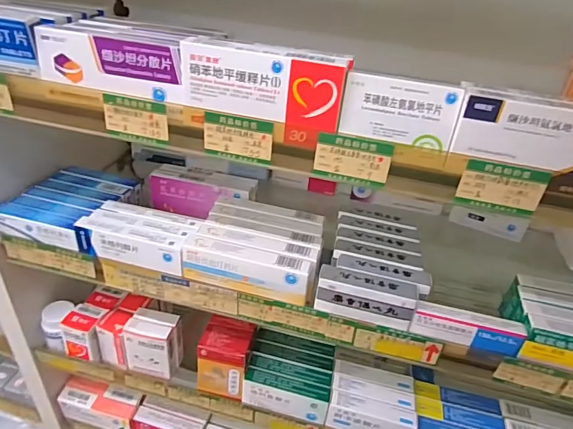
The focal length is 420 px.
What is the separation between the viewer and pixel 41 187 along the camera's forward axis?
53.5 centimetres

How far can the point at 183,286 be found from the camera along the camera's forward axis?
47.0 cm

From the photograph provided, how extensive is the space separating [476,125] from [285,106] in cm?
14.3

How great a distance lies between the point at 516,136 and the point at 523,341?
211mm

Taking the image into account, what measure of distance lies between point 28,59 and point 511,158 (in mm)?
408

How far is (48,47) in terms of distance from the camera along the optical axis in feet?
1.20

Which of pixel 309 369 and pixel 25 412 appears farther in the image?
pixel 25 412

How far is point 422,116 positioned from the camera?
1.045 feet

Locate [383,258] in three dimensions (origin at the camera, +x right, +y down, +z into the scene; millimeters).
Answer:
(103, 47, 452)

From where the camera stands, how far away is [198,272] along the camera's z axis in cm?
45.4

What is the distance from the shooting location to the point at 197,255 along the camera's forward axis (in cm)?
43.9

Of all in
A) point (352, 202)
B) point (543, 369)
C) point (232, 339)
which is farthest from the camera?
point (352, 202)

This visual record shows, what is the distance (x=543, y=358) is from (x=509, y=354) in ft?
0.10

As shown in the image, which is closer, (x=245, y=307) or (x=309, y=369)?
(x=245, y=307)

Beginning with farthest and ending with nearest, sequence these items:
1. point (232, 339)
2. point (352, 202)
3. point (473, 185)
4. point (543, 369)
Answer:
point (352, 202)
point (232, 339)
point (543, 369)
point (473, 185)

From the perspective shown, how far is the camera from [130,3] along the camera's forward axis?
62.1 cm

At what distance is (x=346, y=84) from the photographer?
0.32 m

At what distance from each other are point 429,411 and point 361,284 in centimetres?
23.7

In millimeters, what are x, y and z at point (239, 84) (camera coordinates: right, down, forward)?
(-37, -103, 335)

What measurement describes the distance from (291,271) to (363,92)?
18.8cm

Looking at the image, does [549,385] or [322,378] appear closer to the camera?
[549,385]

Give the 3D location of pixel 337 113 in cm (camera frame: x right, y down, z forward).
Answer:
(4.0, -7.9, 33.0)

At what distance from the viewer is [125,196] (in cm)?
54.5
